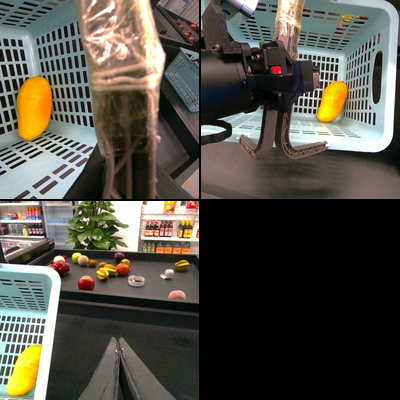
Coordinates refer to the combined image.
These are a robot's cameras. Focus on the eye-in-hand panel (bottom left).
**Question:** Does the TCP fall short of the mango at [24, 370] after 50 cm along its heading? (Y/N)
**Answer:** N.

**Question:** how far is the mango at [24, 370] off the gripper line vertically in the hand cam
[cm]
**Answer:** down: 28.7

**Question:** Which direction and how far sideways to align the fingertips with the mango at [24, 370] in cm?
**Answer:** left: 17.8

